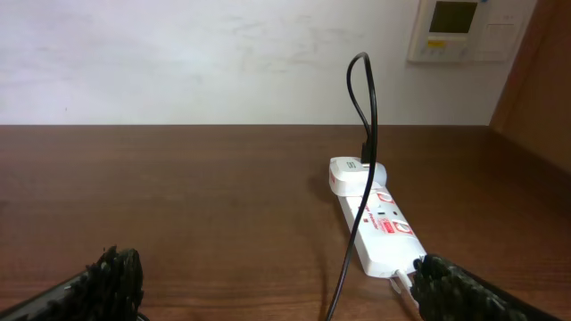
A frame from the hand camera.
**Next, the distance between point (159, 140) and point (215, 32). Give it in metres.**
0.226 m

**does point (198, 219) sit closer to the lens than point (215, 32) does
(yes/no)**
yes

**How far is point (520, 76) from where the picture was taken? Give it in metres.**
0.600 m

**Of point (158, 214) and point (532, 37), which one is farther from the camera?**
point (532, 37)

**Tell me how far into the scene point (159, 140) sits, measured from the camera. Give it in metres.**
0.544 m

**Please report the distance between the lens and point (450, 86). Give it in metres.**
0.622 m

